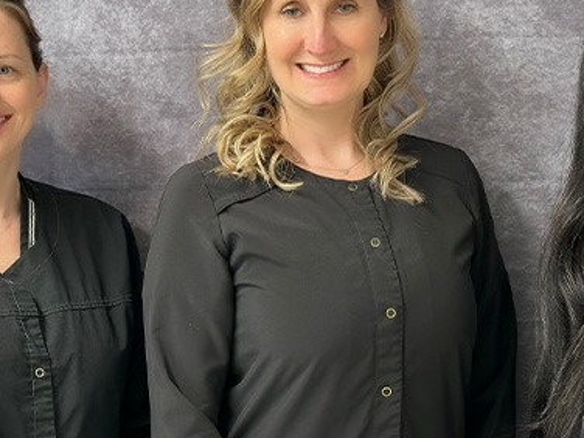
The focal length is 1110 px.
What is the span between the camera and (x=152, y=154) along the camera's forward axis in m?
2.87

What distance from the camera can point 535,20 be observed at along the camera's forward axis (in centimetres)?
261

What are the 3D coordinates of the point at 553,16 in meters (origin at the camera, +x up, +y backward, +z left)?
(0.48, -2.60, -0.62)

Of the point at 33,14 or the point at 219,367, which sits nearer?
the point at 219,367

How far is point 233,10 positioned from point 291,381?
2.60ft

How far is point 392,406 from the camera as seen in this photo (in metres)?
2.20

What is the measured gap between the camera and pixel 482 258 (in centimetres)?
241

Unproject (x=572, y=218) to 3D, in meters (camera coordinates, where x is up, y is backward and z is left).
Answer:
(0.00, -2.26, -0.57)

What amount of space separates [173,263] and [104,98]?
31.1 inches

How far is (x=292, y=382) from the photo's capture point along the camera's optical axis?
86.3 inches

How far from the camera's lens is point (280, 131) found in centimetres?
239

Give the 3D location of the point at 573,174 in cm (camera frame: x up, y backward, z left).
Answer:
(9, -226, -58)

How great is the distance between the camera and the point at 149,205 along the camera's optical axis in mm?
2897

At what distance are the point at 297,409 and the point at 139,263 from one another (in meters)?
0.70

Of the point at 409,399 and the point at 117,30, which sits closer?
the point at 409,399

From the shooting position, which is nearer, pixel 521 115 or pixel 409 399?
pixel 409 399

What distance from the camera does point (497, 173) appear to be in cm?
270

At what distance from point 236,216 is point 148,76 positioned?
28.8 inches

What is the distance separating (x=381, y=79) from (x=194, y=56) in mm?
560

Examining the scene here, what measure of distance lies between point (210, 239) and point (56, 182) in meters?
0.85

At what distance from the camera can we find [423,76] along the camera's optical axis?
270cm
